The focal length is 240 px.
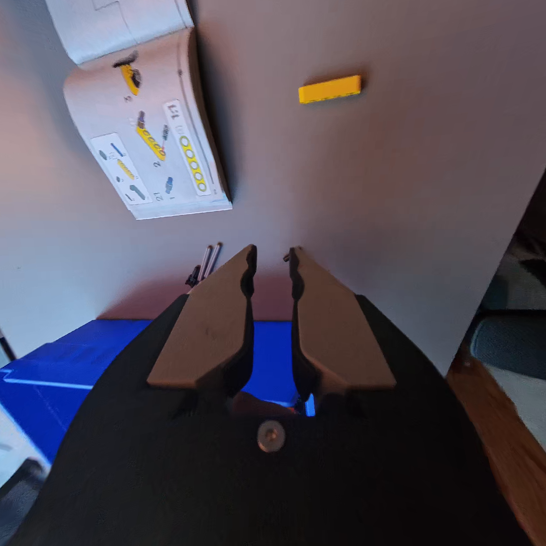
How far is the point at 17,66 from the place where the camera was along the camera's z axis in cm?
18.9

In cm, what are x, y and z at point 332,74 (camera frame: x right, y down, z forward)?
(3.9, -12.9, 15.3)

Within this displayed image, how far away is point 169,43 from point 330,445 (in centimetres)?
22.6

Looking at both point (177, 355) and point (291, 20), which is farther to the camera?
point (291, 20)

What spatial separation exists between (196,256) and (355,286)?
15.4 cm

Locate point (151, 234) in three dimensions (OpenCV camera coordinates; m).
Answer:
(-0.119, -0.038, 0.233)

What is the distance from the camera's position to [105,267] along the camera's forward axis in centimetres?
26.2

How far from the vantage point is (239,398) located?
0.108 meters

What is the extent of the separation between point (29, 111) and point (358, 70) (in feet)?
0.883

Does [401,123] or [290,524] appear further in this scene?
[401,123]

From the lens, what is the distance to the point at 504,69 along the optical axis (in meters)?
0.136

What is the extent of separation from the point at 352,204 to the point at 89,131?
0.680 feet

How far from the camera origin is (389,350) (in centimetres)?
7.3

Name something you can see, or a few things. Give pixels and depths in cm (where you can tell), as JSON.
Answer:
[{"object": "yellow beam", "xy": [329, 88], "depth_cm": 15.1}, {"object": "dark table", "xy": [389, 202], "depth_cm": 17.9}, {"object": "open instruction booklet", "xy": [144, 135], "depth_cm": 17.1}, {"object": "small black pin", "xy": [286, 258]}]

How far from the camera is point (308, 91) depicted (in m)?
0.154

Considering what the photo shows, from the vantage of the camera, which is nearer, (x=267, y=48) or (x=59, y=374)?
(x=267, y=48)

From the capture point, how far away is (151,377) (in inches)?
2.58

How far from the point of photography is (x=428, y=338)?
222mm
